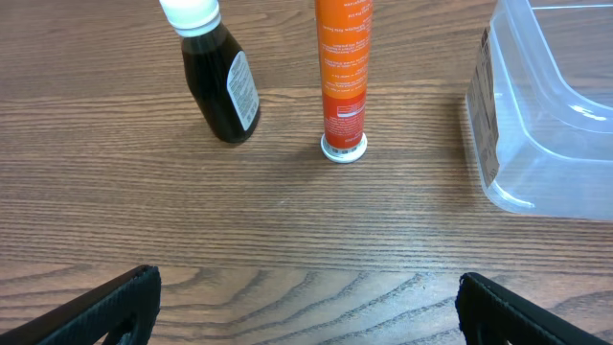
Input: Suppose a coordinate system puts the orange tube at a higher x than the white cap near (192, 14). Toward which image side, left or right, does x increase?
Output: right
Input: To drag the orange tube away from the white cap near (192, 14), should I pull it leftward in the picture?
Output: no
